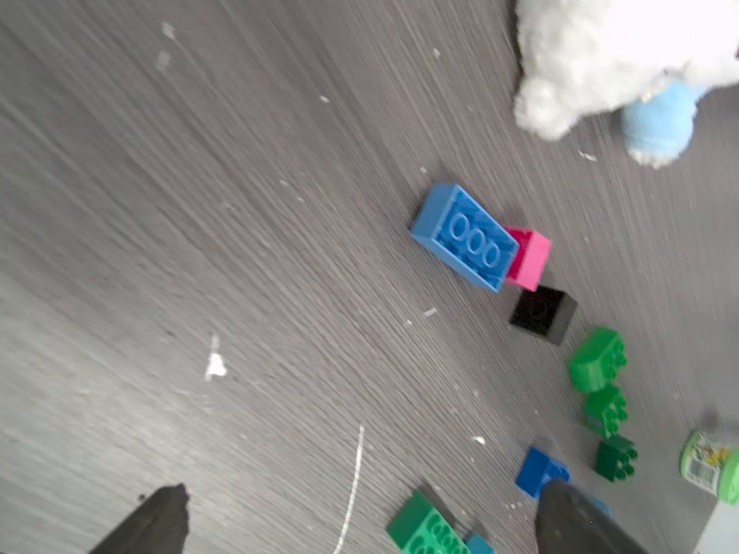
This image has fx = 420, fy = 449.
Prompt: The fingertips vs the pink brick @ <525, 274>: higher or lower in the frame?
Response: Lower

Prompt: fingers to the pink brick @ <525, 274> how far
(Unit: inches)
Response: 7.6 inches

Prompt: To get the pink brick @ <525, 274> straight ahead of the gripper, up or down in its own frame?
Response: Down

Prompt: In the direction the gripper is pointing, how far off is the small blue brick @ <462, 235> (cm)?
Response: 15.3 centimetres

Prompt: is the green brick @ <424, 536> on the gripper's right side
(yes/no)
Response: Yes

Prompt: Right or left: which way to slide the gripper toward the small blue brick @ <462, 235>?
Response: Right

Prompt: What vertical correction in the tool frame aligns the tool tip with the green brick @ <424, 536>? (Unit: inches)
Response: Down 6.8 inches

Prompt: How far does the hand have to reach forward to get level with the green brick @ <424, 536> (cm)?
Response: 10.5 centimetres

